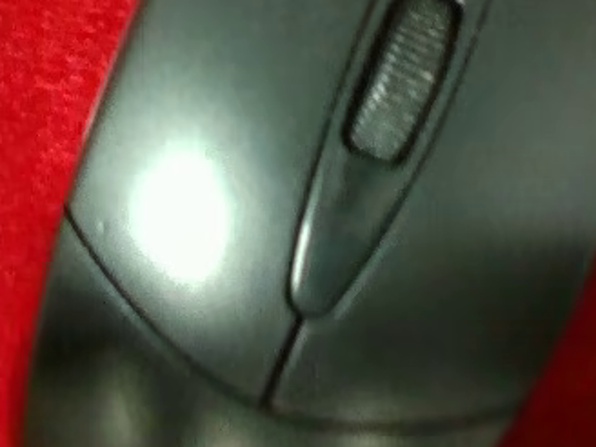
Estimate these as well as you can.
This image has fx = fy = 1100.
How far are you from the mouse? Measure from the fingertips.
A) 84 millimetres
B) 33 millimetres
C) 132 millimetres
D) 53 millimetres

B) 33 millimetres

